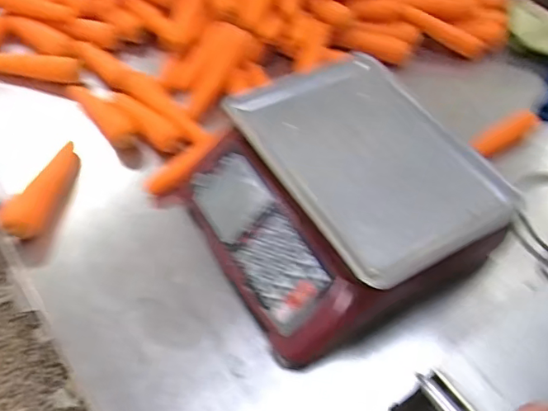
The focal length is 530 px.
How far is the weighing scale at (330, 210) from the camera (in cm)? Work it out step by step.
Edge pixels: (236, 293), (480, 154)
Actual size ≈ 37.1 cm
Size in the image = √((480 - 236)² + (293 - 154)²) = 281 px
Distance from the camera = focal length × actual size / size in the image = 530 × 37.1 / 281 = 70.0 cm
